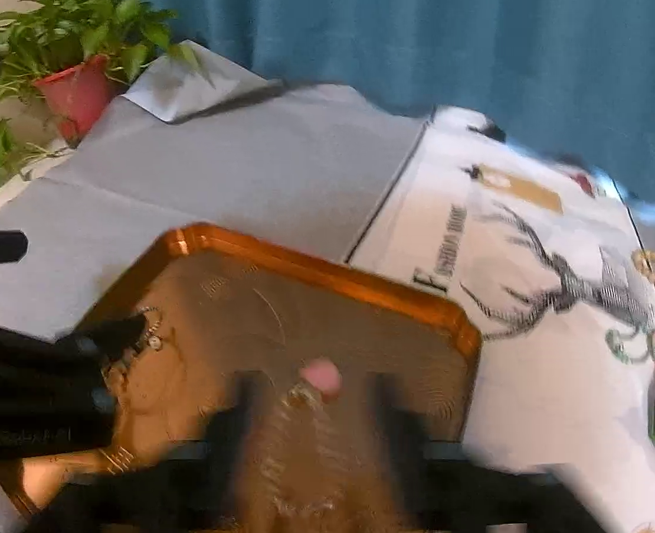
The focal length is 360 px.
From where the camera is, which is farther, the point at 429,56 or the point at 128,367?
the point at 429,56

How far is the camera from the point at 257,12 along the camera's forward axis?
0.477m

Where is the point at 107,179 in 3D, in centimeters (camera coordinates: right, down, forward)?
(-27.9, -11.6, 39.5)

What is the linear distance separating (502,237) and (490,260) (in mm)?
41

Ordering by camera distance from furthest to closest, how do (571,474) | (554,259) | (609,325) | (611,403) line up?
(554,259), (609,325), (611,403), (571,474)

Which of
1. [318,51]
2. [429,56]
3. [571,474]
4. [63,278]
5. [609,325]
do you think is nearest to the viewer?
[571,474]

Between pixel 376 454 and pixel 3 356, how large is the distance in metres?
0.176

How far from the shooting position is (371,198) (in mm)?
354

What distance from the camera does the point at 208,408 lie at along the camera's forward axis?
191 millimetres

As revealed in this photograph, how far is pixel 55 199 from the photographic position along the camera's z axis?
37.0 centimetres

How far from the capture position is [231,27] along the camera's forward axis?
511mm

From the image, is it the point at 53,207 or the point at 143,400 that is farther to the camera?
the point at 53,207

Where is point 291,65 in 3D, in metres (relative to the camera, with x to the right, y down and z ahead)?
(-0.058, -0.341, 0.549)

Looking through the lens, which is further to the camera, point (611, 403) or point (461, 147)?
point (461, 147)

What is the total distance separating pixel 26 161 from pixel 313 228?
22.79 inches

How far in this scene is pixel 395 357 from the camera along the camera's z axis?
221mm

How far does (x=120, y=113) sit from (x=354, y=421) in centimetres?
58.0

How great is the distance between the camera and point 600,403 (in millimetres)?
188

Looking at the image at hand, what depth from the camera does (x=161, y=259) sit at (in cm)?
27.7

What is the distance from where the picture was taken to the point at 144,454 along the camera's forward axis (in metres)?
0.166

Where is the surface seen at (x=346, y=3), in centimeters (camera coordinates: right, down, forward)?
(3.6, -42.1, 47.1)

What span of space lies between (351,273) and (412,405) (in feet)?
0.334

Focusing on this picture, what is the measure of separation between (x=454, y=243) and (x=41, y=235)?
1.415ft
